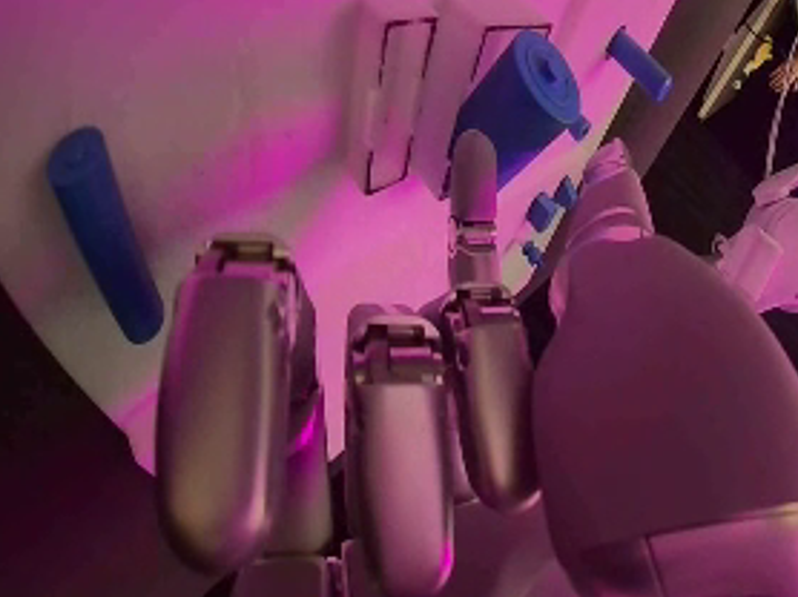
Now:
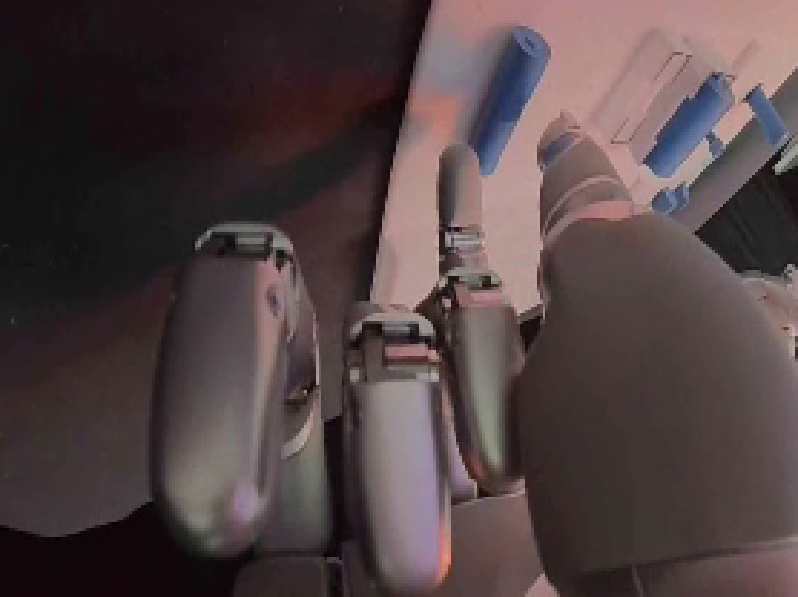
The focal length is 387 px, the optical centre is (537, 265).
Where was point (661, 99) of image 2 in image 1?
[427, 106]
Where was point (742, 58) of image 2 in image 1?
[578, 2]
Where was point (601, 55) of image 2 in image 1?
[278, 92]
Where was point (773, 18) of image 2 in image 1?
out of view
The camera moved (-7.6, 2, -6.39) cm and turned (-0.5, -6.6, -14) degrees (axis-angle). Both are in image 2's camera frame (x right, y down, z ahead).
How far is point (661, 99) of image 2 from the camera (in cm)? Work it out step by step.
Match in image 1: (427, 106)
Lens distortion: too large to triangulate
Depth ~ 18.9 cm
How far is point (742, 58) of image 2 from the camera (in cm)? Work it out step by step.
Match in image 1: (578, 2)
Lens distortion: too large to triangulate
Depth ~ 22.7 cm
